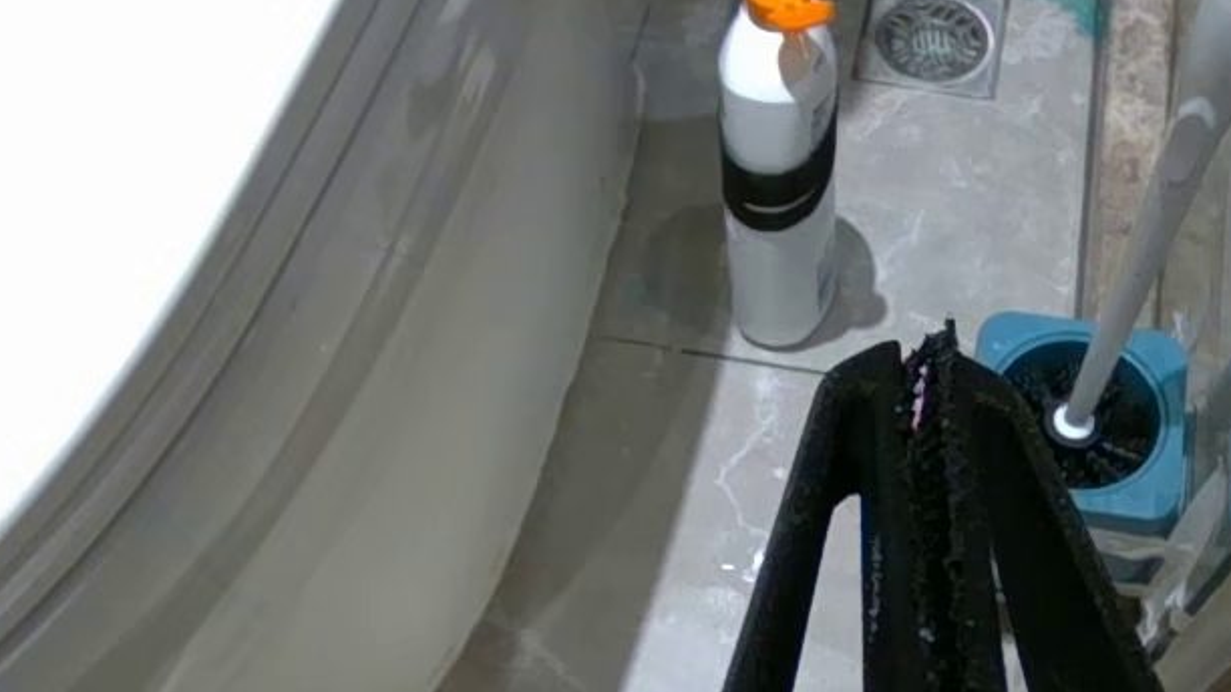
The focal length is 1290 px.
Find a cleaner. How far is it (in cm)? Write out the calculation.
Location: (779, 180)
Opposite edges: (721, 153), (837, 153)
Size in pixels = 837 - 721 = 116 px
Actual size ≈ 5.9 cm
Depth = focal length * actual size / size in pixels = 1290 * 5.9 / 116 = 65.6 cm
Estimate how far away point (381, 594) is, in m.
0.647
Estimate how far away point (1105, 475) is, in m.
0.575
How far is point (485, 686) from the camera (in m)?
0.716
